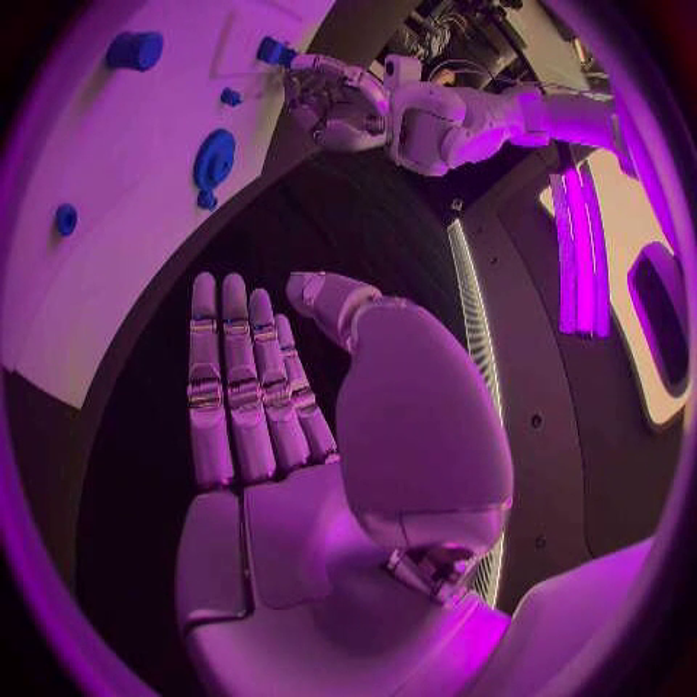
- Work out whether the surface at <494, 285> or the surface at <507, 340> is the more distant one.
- The surface at <494, 285>.
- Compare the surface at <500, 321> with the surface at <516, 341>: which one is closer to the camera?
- The surface at <516, 341>.
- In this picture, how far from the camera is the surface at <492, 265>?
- 1.66 m.
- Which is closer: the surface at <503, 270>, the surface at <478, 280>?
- The surface at <503, 270>.
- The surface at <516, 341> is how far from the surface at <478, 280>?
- 0.79 m.
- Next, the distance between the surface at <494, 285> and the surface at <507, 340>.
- 0.54 m.
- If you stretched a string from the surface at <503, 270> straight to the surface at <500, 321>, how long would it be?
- 0.45 m.
